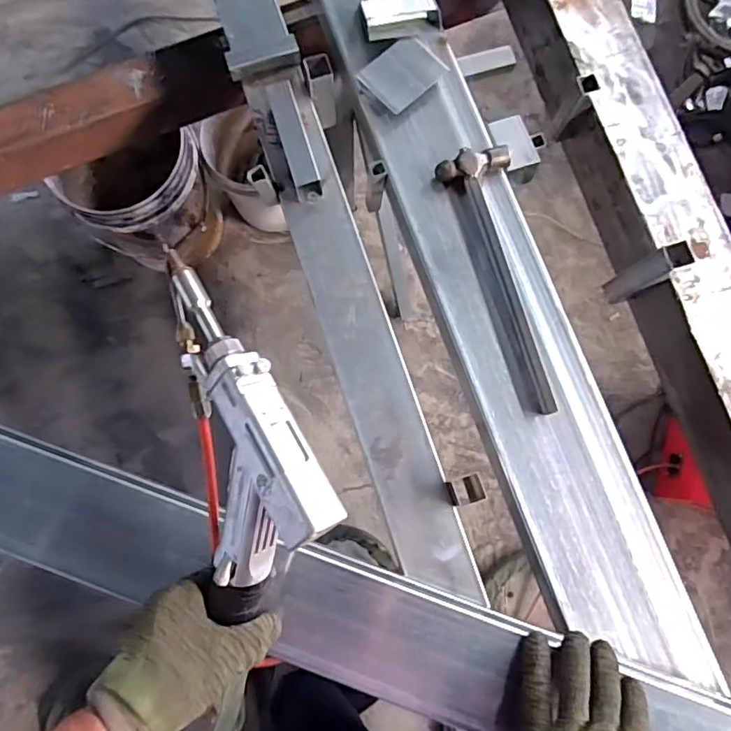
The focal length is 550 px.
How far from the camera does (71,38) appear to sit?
1541 mm

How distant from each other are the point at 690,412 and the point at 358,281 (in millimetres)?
448

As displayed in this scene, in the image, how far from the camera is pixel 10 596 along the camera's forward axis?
1274mm

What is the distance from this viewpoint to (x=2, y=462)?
555mm

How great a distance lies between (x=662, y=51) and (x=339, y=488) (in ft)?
4.827

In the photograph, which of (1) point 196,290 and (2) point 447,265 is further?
(2) point 447,265

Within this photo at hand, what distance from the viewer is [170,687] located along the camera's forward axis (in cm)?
38.7

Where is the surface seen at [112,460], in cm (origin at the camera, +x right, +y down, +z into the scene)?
(-60.7, 22.7, 132.0)

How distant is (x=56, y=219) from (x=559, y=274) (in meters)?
1.309

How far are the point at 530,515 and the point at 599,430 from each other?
13.2cm

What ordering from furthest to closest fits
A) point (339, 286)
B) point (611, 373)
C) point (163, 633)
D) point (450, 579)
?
point (611, 373) > point (339, 286) > point (450, 579) > point (163, 633)

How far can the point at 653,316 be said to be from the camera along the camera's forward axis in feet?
2.312

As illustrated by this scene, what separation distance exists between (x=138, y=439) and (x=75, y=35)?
3.754 ft

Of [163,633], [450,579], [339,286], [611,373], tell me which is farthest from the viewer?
[611,373]

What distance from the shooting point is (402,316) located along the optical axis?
139.2cm

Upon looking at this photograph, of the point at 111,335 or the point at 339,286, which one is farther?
the point at 111,335

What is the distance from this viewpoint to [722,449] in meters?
0.657

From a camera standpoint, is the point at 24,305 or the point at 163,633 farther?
the point at 24,305

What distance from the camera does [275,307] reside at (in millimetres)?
1407

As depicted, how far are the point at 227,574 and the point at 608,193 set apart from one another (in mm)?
648

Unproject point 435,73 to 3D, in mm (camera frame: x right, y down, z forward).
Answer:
(92, -387, 731)

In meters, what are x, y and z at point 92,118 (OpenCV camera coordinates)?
(-0.395, -0.357, 0.798)

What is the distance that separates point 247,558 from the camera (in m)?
0.405
